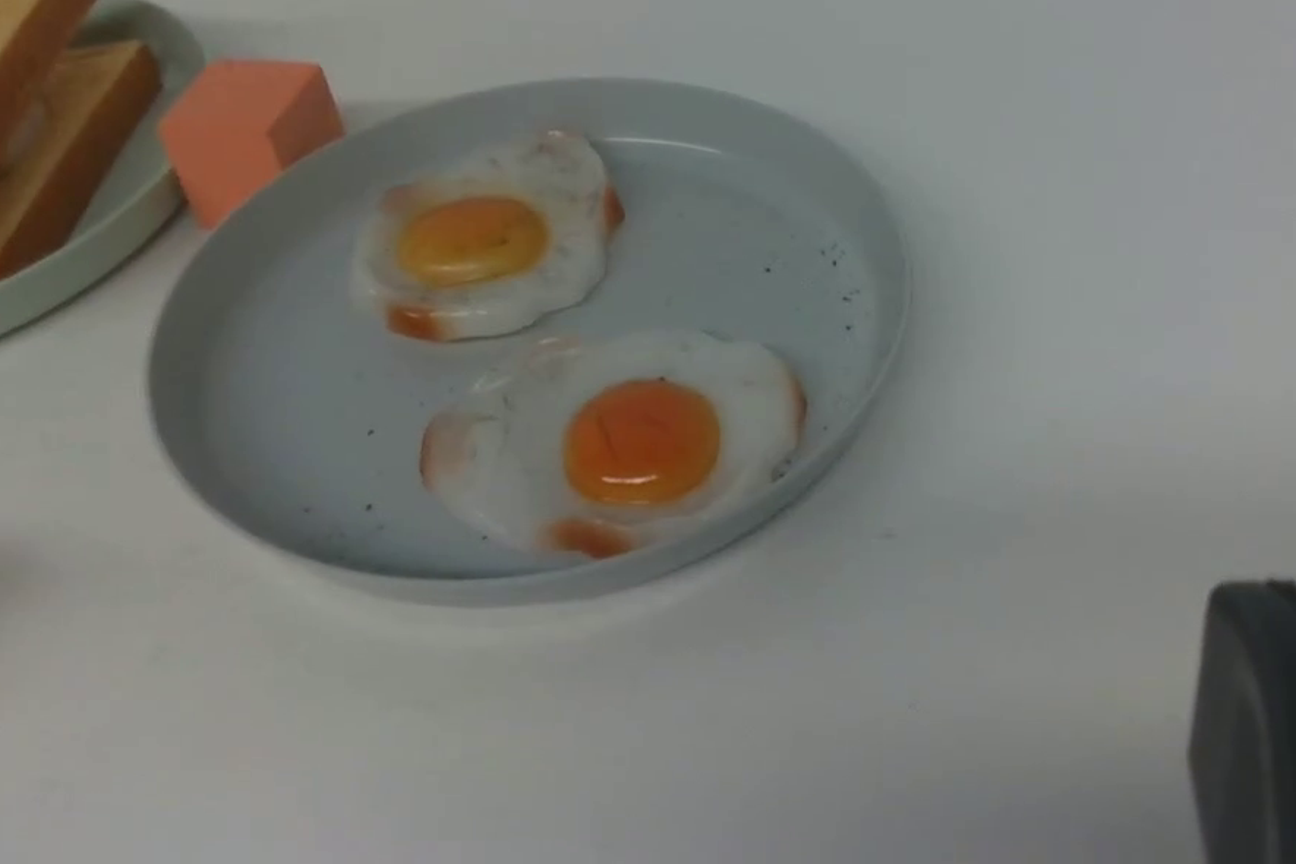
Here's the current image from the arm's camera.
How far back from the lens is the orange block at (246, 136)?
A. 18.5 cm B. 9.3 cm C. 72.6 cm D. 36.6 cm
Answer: D
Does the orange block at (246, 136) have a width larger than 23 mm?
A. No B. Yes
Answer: B
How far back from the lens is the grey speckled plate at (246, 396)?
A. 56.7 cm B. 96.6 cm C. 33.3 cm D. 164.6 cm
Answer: C
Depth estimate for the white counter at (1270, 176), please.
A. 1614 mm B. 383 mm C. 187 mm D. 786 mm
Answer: B
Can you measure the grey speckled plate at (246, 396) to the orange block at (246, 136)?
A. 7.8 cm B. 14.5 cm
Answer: A
